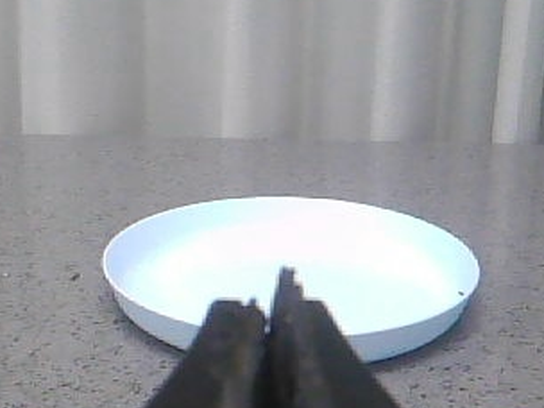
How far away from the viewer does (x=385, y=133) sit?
759mm

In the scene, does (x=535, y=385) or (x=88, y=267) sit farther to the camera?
(x=88, y=267)

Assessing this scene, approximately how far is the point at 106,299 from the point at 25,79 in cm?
37.5

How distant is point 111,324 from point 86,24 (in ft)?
1.300

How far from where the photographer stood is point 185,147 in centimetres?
72.9

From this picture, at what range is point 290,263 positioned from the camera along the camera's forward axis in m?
0.484

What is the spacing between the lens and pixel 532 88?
2.451ft

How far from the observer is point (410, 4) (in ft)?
2.384

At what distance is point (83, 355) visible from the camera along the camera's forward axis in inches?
14.86

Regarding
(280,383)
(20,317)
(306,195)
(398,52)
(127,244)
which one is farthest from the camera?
(398,52)

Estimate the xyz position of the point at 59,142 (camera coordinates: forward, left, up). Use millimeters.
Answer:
(733, 177, 52)

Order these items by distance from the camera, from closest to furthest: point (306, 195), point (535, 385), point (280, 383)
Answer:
point (280, 383)
point (535, 385)
point (306, 195)

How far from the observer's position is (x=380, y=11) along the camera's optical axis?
2.399 ft

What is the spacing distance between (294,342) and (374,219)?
1.339 ft

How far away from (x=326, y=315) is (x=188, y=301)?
320mm

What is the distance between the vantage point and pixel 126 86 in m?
0.761

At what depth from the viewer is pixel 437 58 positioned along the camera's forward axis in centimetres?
75.2

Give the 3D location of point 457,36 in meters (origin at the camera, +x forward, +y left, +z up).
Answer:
(0.749, -0.159, 0.144)

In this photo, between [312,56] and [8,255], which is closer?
[8,255]

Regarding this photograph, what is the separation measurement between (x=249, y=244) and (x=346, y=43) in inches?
11.75

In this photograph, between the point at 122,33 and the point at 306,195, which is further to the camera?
the point at 122,33

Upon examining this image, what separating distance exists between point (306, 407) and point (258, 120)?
2.215ft

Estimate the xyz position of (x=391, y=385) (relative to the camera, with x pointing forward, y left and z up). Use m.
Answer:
(0.359, -0.048, -0.073)
